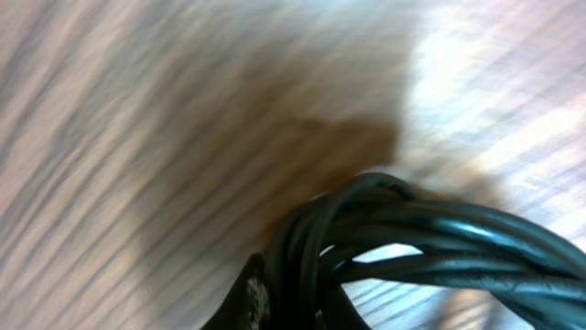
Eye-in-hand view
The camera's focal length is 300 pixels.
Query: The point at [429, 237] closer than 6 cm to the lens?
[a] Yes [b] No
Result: b
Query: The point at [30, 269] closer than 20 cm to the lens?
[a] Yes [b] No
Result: a
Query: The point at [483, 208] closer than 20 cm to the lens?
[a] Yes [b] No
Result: a
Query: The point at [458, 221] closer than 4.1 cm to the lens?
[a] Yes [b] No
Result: b
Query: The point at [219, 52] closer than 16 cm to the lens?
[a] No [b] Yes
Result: b
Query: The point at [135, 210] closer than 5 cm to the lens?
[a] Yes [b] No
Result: b
